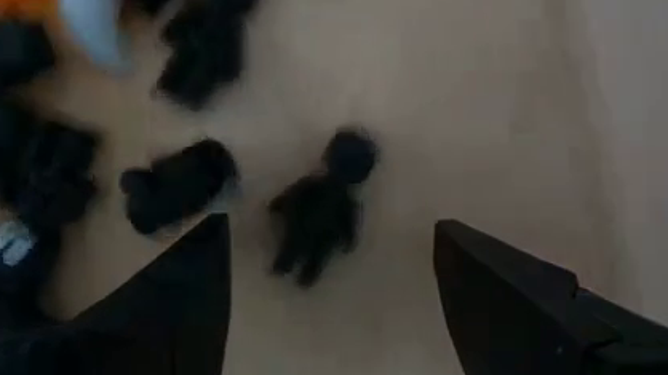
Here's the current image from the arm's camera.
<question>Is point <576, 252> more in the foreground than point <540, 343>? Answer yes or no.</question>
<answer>No.</answer>
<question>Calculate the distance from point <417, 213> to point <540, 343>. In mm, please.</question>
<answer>44</answer>
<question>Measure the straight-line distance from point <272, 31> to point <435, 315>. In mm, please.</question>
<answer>72</answer>
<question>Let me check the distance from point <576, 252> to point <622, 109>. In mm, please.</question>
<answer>34</answer>
